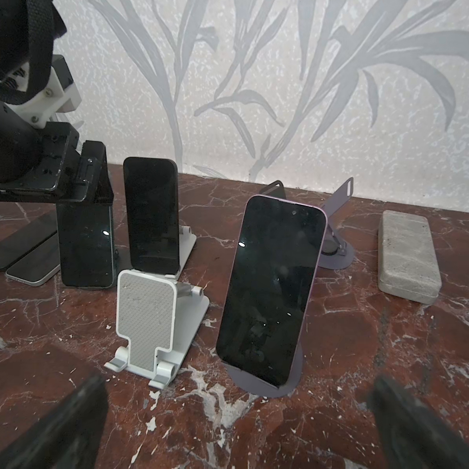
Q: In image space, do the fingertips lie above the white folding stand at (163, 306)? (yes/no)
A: no
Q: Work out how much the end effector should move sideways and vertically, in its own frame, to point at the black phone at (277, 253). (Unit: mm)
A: right by 33 millimeters and down by 23 millimeters
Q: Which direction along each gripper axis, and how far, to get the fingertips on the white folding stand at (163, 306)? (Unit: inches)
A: left by 2.8 inches, down by 3.1 inches and forward by 5.2 inches
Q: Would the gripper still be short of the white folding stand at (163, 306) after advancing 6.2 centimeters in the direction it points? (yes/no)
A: yes
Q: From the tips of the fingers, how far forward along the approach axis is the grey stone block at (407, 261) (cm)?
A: 24.1 centimeters
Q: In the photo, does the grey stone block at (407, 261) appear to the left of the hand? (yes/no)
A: no
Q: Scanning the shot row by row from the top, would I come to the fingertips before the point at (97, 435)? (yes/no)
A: yes
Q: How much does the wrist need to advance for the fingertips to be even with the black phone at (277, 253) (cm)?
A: 13.1 centimeters
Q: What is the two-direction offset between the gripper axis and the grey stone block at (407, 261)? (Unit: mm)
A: right by 227 millimeters and down by 97 millimeters
